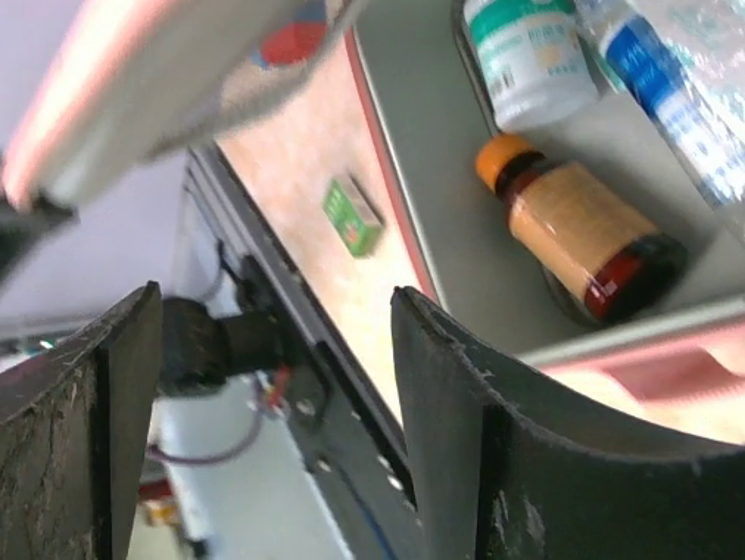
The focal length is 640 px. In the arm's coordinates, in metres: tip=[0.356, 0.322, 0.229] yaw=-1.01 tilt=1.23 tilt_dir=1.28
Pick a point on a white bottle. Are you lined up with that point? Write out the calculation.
White bottle: at (520, 11)
Spot straight below the gripper: (743, 246)
Error right in the image ~ -0.083 m
Error up in the image ~ 0.102 m
Image right, in the arm's axes = (cos(yaw), sin(yaw)) = (cos(-1.01), sin(-1.01)) = (0.532, -0.847)
Image up, in the arm's axes = (-sin(yaw), cos(yaw)) = (0.847, 0.532)
Move = error right * image right + error up * image up = -0.083 * (0.532, -0.847) + 0.102 * (0.847, 0.532) = (0.042, 0.125) m
Target = tip + move = (0.356, 0.322) + (0.042, 0.125) = (0.398, 0.447) m
Length of the move = sqrt(0.042**2 + 0.125**2) = 0.132 m
Lined up (within 0.02 m)? 0.132 >= 0.02, so no
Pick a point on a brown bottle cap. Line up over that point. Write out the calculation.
Brown bottle cap: at (507, 146)
Spot straight below the gripper: (743, 246)
Error right in the image ~ -0.095 m
Error up in the image ~ 0.040 m
Image right, in the arm's axes = (cos(yaw), sin(yaw)) = (cos(-1.01), sin(-1.01)) = (0.532, -0.847)
Image up, in the arm's axes = (-sin(yaw), cos(yaw)) = (0.847, 0.532)
Move = error right * image right + error up * image up = -0.095 * (0.532, -0.847) + 0.040 * (0.847, 0.532) = (-0.017, 0.102) m
Target = tip + move = (0.356, 0.322) + (-0.017, 0.102) = (0.339, 0.424) m
Length of the move = sqrt((-0.017)**2 + 0.102**2) = 0.103 m
Already lined up (within 0.02 m)? 0.103 >= 0.02, so no
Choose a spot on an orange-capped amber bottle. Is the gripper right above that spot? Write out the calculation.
Orange-capped amber bottle: at (602, 249)
Spot straight below the gripper: (743, 246)
Error right in the image ~ -0.039 m
Error up in the image ~ -0.004 m
Image right, in the arm's axes = (cos(yaw), sin(yaw)) = (cos(-1.01), sin(-1.01)) = (0.532, -0.847)
Image up, in the arm's axes = (-sin(yaw), cos(yaw)) = (0.847, 0.532)
Move = error right * image right + error up * image up = -0.039 * (0.532, -0.847) + (-0.004) * (0.847, 0.532) = (-0.024, 0.031) m
Target = tip + move = (0.356, 0.322) + (-0.024, 0.031) = (0.332, 0.353) m
Length of the move = sqrt((-0.024)**2 + 0.031**2) = 0.039 m
Lined up (within 0.02 m)? 0.039 >= 0.02, so no
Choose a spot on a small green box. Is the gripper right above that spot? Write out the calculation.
Small green box: at (351, 214)
Spot straight below the gripper: (743, 246)
Error right in the image ~ -0.269 m
Error up in the image ~ -0.008 m, ignoring height (the point only appears above the landing spot because of the viewpoint)
Image right, in the arm's axes = (cos(yaw), sin(yaw)) = (cos(-1.01), sin(-1.01)) = (0.532, -0.847)
Image up, in the arm's axes = (-sin(yaw), cos(yaw)) = (0.847, 0.532)
Move = error right * image right + error up * image up = -0.269 * (0.532, -0.847) + (-0.008) * (0.847, 0.532) = (-0.150, 0.224) m
Target = tip + move = (0.356, 0.322) + (-0.150, 0.224) = (0.206, 0.546) m
Length of the move = sqrt((-0.150)**2 + 0.224**2) = 0.270 m
Lined up (within 0.02 m)? 0.270 >= 0.02, so no
